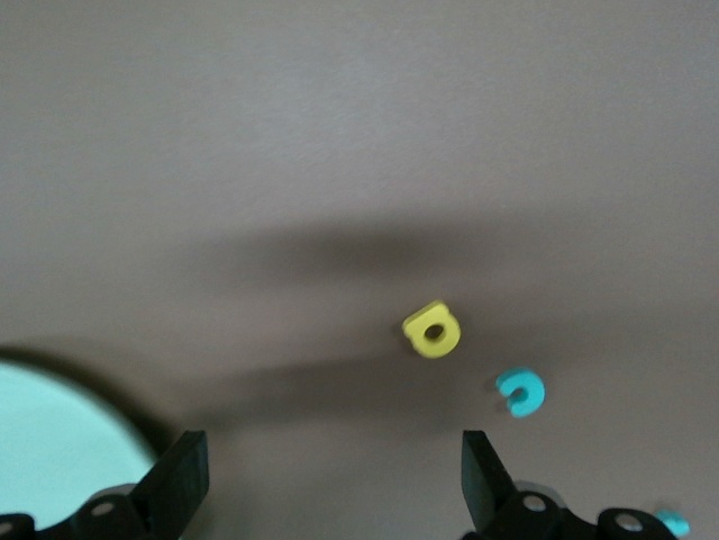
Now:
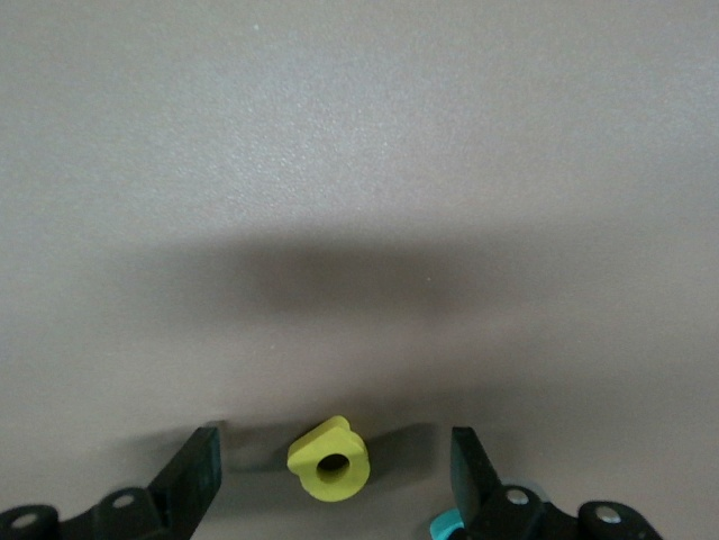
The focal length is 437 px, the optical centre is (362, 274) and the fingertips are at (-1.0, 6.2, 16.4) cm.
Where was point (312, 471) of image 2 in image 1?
[420, 336]
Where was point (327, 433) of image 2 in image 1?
[430, 310]
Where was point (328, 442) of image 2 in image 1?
[431, 316]
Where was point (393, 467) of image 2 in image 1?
[471, 342]
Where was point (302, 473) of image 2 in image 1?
[414, 337]
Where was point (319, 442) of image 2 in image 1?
[425, 316]
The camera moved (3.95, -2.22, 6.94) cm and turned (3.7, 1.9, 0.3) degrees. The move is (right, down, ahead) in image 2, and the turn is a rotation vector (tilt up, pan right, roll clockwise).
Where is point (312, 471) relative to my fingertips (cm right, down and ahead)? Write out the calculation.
Match in image 1: (420, 336)
Lens distortion: small
Without the rotation = (420, 336) rotated by (-3.7, -1.9, -0.3) degrees = (406, 365)
Parallax in y = 365 - 471 = -106 px
Pixels from centre = 365 - 274 = 91 px
Depth = (focal length × move down - pixels from centre × move ahead) / parallax = (437 × (-2.22) - 91 × 6.94) / (-106) = (-970.14 - 631.54) / (-106) = -1601.68 / (-106) = 15.1 cm
Right of the camera = (x - centre x) × depth / focal length = (312 - 362) × 15.1 / 437 = -1.7 cm
Down from the camera = (y - centre y) × depth / focal length = (471 - 274) × 15.1 / 437 = 6.8 cm
Offset = (right, down, depth) - fingertips = (-1.7, 6.8, 15.1) - (-1.0, 6.2, 16.4) = (-0.7, 0.6, -1.3) cm
Would closing now pinch that exact spot? yes
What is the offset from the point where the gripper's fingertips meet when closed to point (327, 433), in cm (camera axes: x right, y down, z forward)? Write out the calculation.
Match in image 1: (430, 310)
Lens distortion: small
Without the rotation = (430, 310) rotated by (-3.7, -1.9, -0.3) degrees = (416, 338)
Parallax in y = 338 - 433 = -95 px
Pixels from centre = 338 - 274 = 64 px
Depth = (focal length × move down - pixels from centre × move ahead) / parallax = (437 × (-2.22) - 64 × 6.94) / (-95) = (-970.14 - 444.16) / (-95) = -1414.3 / (-95) = 14.9 cm
Right of the camera = (x - centre x) × depth / focal length = (327 - 362) × 14.9 / 437 = -1.2 cm
Down from the camera = (y - centre y) × depth / focal length = (433 - 274) × 14.9 / 437 = 5.4 cm
Offset = (right, down, depth) - fingertips = (-1.2, 5.4, 14.9) - (-1.0, 6.2, 16.4) = (-0.2, -0.8, -1.5) cm
Would closing now pinch that exact spot? yes
